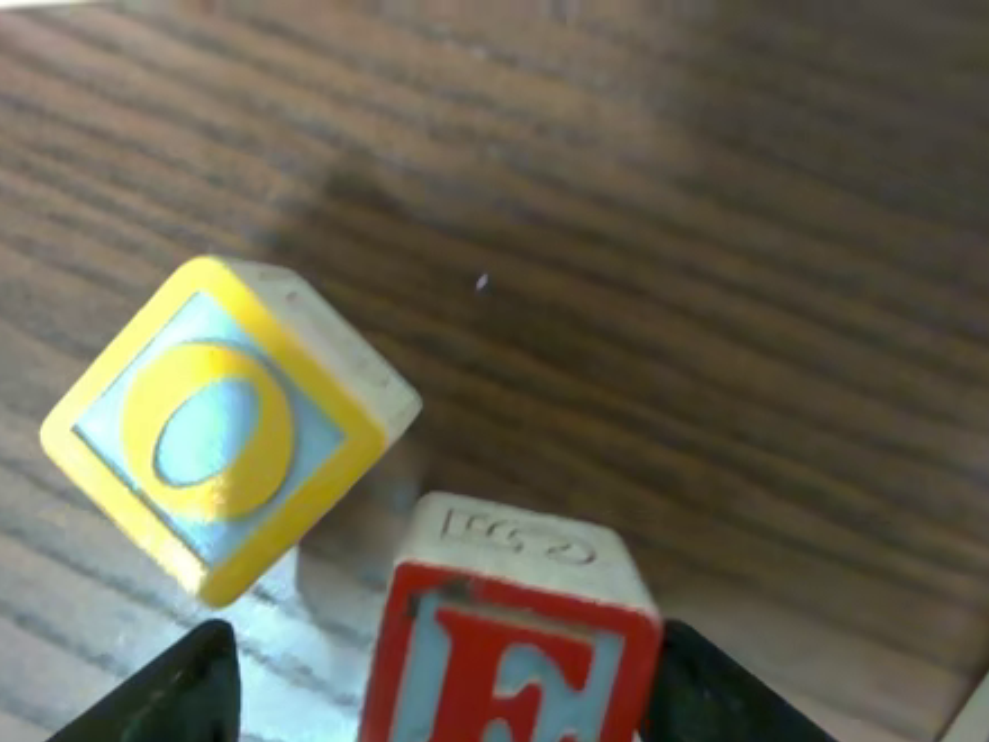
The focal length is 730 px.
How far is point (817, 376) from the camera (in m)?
0.102
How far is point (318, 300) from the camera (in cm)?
10.3
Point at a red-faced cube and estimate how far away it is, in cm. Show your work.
Position in the image: (515, 650)
Edges: (378, 639), (645, 698)
Size in pixels = sqrt((645 - 378)^2 + (698 - 639)^2) = 273 px
Real size: about 2.9 cm
Distance from the camera = focal length * real size / size in pixels = 730 * 2.9 / 273 = 7.8 cm
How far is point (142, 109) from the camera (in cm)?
10.6
